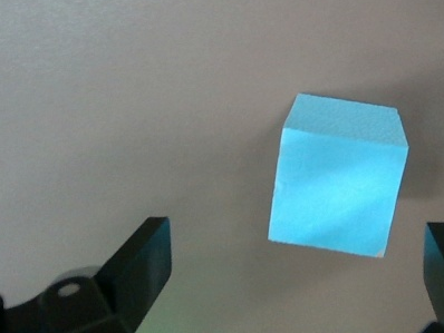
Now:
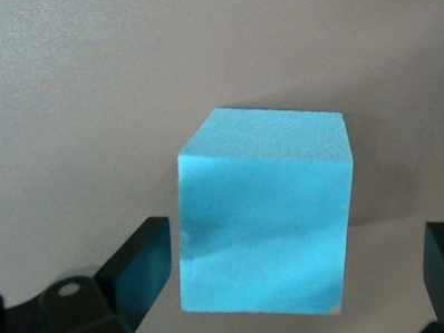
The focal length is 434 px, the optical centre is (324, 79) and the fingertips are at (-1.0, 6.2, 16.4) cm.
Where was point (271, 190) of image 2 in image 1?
[345, 161]
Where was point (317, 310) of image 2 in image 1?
[366, 252]
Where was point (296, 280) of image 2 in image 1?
[354, 228]
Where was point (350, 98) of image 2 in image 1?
[406, 96]
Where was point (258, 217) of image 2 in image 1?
[332, 179]
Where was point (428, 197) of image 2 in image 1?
out of view
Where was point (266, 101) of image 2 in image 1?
[337, 92]
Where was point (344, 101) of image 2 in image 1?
[400, 98]
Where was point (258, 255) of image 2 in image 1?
[329, 207]
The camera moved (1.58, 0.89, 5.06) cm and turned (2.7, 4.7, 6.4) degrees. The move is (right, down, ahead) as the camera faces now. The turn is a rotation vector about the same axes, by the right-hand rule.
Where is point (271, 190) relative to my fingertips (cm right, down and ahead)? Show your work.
In image 1: (345, 161)
Lens distortion: small
Without the rotation = (345, 161) rotated by (-2.7, -4.7, -6.4) degrees = (320, 181)
Parallax in x = 320 - 271 = 49 px
Pixels from centre = 320 - 324 = -4 px
Depth = (focal length × move right - pixels from centre × move ahead) / parallax = (434 × 1.58 - (-4) × 5.06) / 49 = (685.72 - (-20.24)) / 49 = 705.96 / 49 = 14.4 cm
Right of the camera = (x - centre x) × depth / focal length = (271 - 324) × 14.4 / 434 = -1.8 cm
Down from the camera = (y - centre y) × depth / focal length = (190 - 79) × 14.4 / 434 = 3.7 cm
Offset = (right, down, depth) - fingertips = (-1.8, 3.7, 14.4) - (-1.0, 6.2, 16.4) = (-0.8, -2.5, -2.0) cm
Between the fingers? no
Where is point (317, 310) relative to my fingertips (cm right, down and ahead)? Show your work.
In image 1: (366, 252)
Lens distortion: small
Without the rotation = (366, 252) rotated by (-2.7, -4.7, -6.4) degrees = (351, 271)
Parallax in y = 271 - 310 = -39 px
Pixels from centre = 271 - 79 = 192 px
Depth = (focal length × move down - pixels from centre × move ahead) / parallax = (434 × 0.89 - 192 × 5.06) / (-39) = (386.26 - 971.52) / (-39) = -585.26 / (-39) = 15.0 cm
Right of the camera = (x - centre x) × depth / focal length = (317 - 324) × 15.0 / 434 = -0.2 cm
Down from the camera = (y - centre y) × depth / focal length = (310 - 79) × 15.0 / 434 = 8.0 cm
Offset = (right, down, depth) - fingertips = (-0.2, 8.0, 15.0) - (-1.0, 6.2, 16.4) = (0.8, 1.8, -1.4) cm
Between the fingers? maybe
